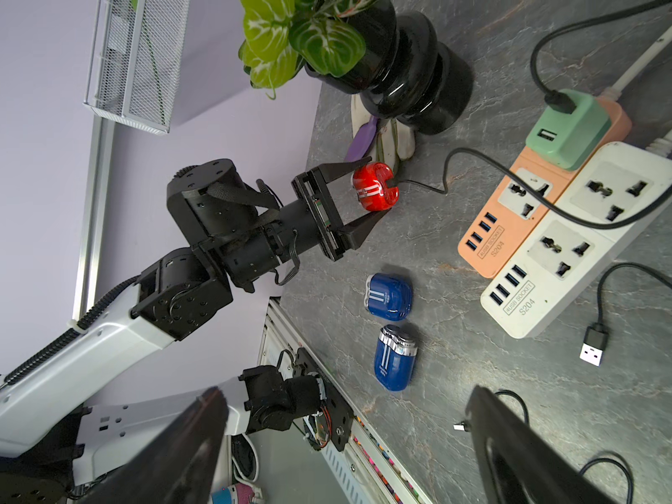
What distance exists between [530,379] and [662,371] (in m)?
0.088

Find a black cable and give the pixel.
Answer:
(445, 174)

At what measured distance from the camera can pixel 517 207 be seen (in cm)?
25.0

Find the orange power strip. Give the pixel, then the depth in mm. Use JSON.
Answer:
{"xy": [506, 210], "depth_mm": 256}

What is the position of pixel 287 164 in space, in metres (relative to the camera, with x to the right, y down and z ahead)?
(-0.118, -0.204, 0.699)

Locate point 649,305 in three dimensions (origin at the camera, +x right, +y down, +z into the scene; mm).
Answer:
(228, 37, 199)

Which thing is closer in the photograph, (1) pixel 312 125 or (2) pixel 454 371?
(2) pixel 454 371

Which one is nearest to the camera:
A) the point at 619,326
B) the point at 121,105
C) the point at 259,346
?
the point at 619,326

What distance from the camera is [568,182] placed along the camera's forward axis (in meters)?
0.220

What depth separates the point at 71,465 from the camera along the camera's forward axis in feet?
1.032

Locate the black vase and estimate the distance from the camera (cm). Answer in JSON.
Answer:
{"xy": [410, 74], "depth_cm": 28.6}

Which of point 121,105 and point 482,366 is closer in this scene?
point 482,366

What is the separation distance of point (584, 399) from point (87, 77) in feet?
2.389

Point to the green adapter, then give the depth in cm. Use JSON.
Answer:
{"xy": [568, 130], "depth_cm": 18.7}

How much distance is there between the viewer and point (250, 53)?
0.555 ft

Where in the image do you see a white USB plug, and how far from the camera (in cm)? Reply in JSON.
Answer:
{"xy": [593, 349], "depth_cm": 21.9}

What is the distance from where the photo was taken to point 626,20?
0.218m

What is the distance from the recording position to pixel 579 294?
0.232m

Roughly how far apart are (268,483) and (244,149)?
0.736 metres

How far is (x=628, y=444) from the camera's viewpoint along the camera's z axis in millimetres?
203

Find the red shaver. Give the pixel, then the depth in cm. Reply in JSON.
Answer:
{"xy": [375, 190], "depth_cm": 33.2}

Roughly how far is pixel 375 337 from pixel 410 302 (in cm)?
8.7

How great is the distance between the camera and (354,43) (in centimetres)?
18.4
